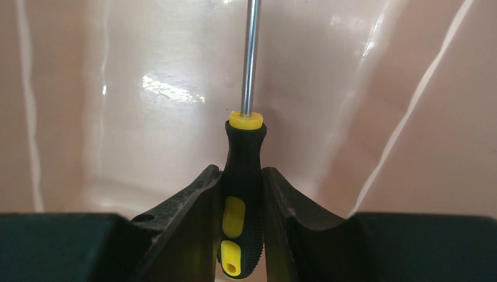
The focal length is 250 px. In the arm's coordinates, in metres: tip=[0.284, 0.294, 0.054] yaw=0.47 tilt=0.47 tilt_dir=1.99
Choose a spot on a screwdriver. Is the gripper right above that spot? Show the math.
Screwdriver: pixel (242, 176)
Going straight down, the gripper lands at: (242, 170)
Gap right in the image ≈ 0.000 m
Gap up in the image ≈ 0.013 m (measured in the arm's xy plane; from this camera angle, the point appears below the landing spot)
Image right, in the arm's axes = (cos(yaw), sin(yaw)) = (cos(0.47), sin(0.47)) = (0.892, 0.453)
Image up, in the arm's axes = (-sin(yaw), cos(yaw)) = (-0.453, 0.892)
Move = gap right · image right + gap up · image up = 0.000 · (0.892, 0.453) + 0.013 · (-0.453, 0.892) = (-0.006, 0.012) m
Goal = tip + move = (0.284, 0.294) + (-0.006, 0.012) = (0.278, 0.306) m
Distance to move = √((-0.006)² + 0.012²) = 0.013 m
Lined up (within 0.02 m)? 0.013 < 0.02, so yes
